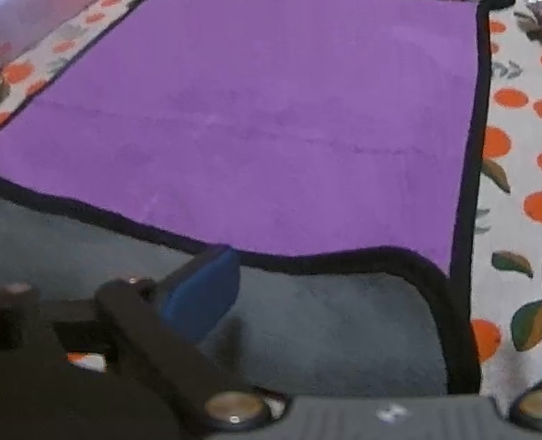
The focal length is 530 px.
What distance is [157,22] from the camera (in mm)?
397

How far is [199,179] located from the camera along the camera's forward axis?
26.8 centimetres

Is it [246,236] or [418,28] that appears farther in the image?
[418,28]

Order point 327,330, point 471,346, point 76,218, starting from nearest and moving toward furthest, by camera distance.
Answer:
point 471,346 < point 327,330 < point 76,218

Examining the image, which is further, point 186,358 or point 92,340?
point 92,340

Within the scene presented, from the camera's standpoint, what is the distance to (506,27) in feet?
1.119

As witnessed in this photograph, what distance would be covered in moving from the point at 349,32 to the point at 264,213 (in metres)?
0.173

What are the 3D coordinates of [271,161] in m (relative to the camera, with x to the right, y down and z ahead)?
(0.000, -0.029, 0.269)

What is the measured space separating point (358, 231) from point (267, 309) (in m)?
0.062

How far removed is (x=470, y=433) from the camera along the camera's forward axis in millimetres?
53

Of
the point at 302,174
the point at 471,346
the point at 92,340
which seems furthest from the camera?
the point at 302,174

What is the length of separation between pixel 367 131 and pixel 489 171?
6.7cm

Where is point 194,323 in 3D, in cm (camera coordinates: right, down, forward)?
(-1.8, 2.3, 11.8)

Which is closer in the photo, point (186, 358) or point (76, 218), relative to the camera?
point (186, 358)

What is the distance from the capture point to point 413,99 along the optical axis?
0.288 metres

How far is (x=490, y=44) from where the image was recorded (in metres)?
0.317

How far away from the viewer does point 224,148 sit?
28.1cm

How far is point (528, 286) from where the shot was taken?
194 mm

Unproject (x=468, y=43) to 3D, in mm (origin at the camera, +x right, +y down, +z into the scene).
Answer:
(129, -116, 322)

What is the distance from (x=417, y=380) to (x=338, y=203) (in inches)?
4.16

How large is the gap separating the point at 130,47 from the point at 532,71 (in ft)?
0.930

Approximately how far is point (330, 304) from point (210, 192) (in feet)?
0.325

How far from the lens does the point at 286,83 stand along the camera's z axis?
0.314 m
